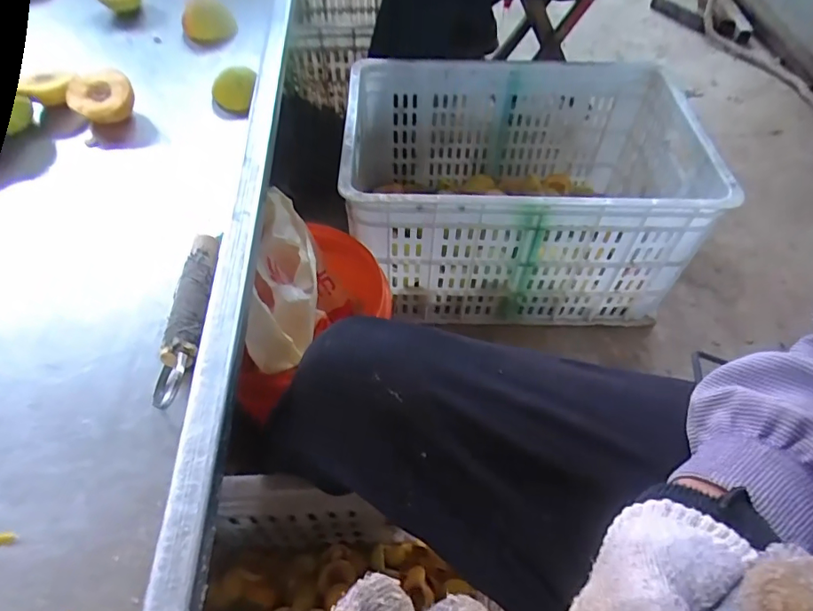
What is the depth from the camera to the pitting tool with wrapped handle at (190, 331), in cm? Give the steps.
Edge pixels: (207, 235), (163, 409)
Physical size parallel to the image plane ≈ 13.0 cm
Size in the image = √((207 − 163)² + (409 − 235)²) = 179 px
Focal length ≈ 510 px
Depth = focal length × physical size / size in the image = 510 × 13.0 / 179 = 37.0 cm
